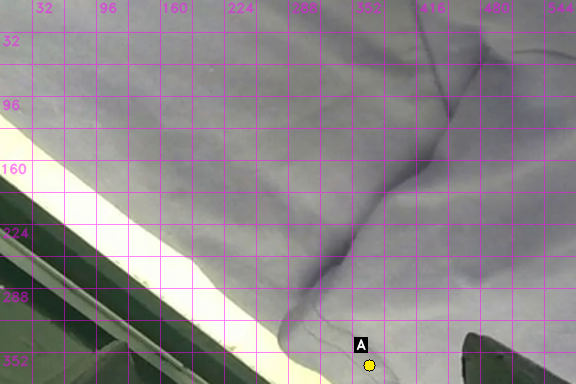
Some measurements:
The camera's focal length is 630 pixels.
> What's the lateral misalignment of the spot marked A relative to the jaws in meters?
0.025 meters to the right.
